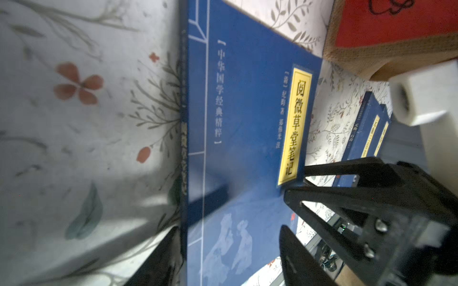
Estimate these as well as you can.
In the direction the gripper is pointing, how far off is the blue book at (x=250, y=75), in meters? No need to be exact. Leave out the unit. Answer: 0.04
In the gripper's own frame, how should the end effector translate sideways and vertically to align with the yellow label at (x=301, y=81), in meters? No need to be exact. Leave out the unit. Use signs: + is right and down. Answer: [0.06, -0.07]
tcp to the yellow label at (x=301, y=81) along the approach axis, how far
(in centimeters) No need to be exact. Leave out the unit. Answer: 7
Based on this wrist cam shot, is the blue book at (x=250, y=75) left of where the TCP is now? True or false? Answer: False
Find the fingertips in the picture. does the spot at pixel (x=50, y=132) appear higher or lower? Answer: Higher
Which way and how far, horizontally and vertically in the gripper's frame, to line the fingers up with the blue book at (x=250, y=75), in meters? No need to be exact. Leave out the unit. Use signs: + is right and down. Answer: [0.01, -0.08]
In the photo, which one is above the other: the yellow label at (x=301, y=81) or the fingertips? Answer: The yellow label at (x=301, y=81)
